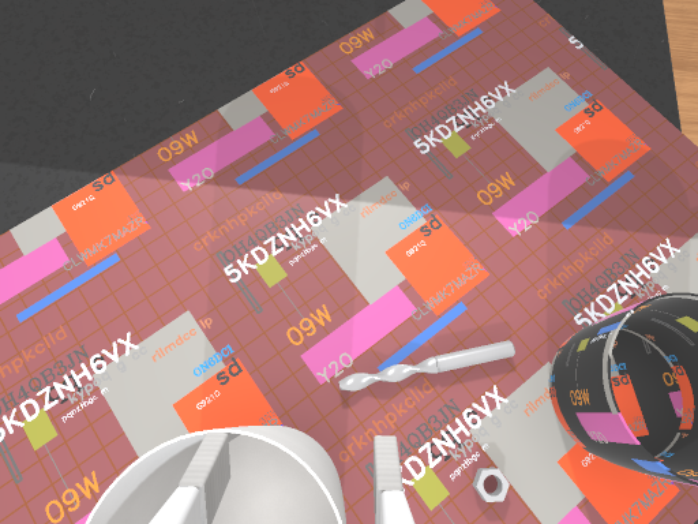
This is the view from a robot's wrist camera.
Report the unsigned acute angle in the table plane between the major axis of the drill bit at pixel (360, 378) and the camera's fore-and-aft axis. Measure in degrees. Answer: 74 degrees
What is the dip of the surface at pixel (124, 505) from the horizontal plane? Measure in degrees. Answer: 90 degrees
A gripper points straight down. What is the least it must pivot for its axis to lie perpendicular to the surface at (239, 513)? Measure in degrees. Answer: 0 degrees
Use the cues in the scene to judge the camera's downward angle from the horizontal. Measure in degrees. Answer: 71 degrees
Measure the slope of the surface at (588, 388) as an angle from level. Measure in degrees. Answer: 89 degrees
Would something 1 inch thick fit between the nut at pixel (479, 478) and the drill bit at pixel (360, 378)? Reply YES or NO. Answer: YES
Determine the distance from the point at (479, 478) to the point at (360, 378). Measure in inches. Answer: 3 inches
